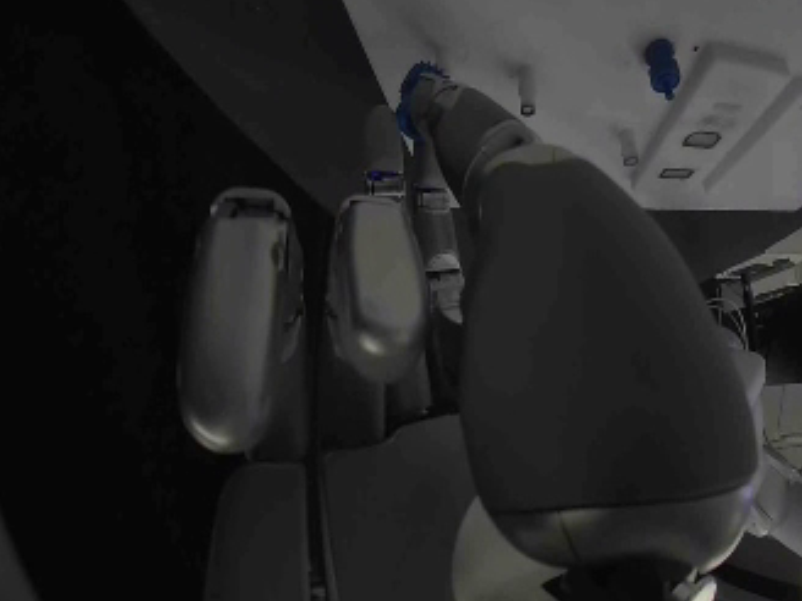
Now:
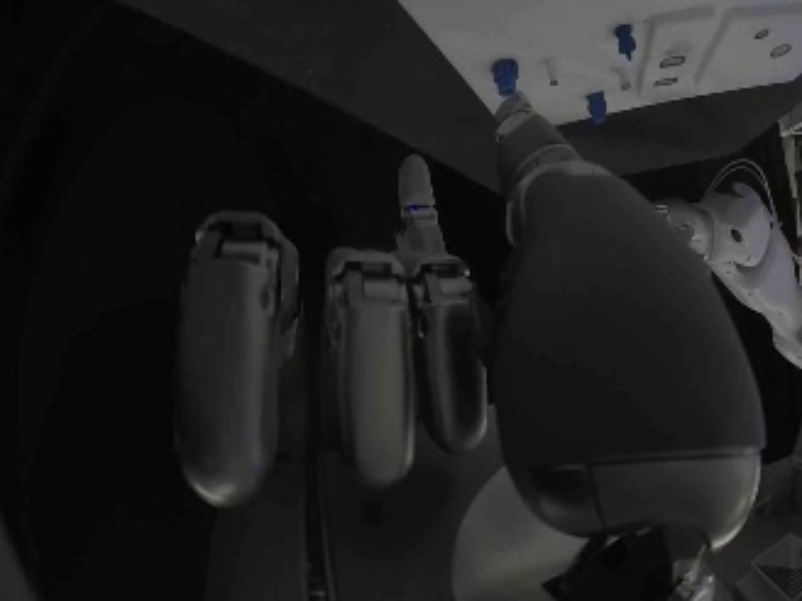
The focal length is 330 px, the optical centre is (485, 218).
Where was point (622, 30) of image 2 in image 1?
[658, 50]
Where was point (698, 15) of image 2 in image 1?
[769, 65]
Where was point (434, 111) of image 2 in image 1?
[315, 120]
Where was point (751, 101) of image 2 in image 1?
[740, 229]
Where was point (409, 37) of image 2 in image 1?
out of view
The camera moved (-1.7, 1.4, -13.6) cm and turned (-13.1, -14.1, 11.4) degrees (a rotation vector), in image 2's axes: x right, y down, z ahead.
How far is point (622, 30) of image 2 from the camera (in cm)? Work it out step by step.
In image 1: (658, 50)
Lens distortion: too large to triangulate
Estimated depth ≈ 22.1 cm
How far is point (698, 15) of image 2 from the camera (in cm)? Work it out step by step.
In image 1: (769, 65)
Lens distortion: too large to triangulate
Estimated depth ≈ 19.9 cm
